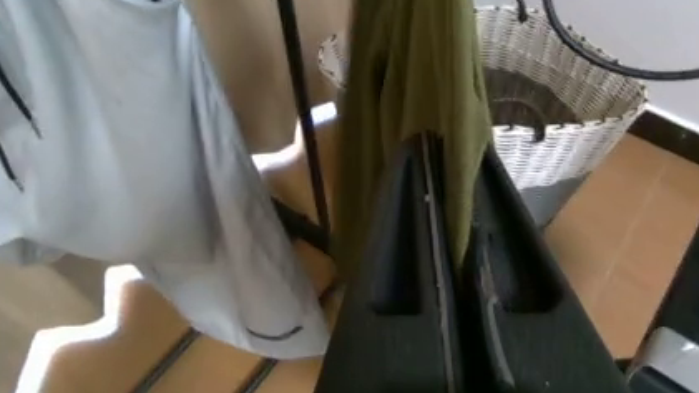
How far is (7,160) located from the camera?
1.675 feet

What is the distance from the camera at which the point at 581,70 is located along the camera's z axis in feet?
2.841

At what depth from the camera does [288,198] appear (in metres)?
1.235

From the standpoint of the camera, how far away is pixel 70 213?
536 millimetres

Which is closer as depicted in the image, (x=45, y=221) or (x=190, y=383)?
(x=45, y=221)

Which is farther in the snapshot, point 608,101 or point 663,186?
point 663,186

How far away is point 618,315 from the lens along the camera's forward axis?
106.4 cm

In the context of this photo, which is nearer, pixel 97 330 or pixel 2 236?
pixel 2 236

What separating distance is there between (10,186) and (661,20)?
49.30 inches

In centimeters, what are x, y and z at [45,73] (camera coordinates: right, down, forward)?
(-23.0, -9.5, 42.8)

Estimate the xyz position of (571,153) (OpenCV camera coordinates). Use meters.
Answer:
(0.310, -0.061, 0.720)

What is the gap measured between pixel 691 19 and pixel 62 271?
4.394ft

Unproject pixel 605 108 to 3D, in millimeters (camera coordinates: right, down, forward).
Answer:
(425, -147, 850)

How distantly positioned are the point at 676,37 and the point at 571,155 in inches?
26.52

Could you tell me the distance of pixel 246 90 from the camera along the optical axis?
0.982m

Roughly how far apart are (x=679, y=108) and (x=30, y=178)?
1.343 meters

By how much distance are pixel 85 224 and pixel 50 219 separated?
1.21 inches

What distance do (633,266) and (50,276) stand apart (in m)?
1.133

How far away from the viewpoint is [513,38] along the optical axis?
2.870ft

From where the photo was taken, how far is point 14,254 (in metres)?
0.656

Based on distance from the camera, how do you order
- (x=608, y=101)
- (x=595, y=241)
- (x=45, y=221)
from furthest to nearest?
(x=595, y=241)
(x=608, y=101)
(x=45, y=221)

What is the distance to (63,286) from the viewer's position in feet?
3.199

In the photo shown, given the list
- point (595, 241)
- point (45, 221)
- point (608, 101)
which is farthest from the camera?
point (595, 241)
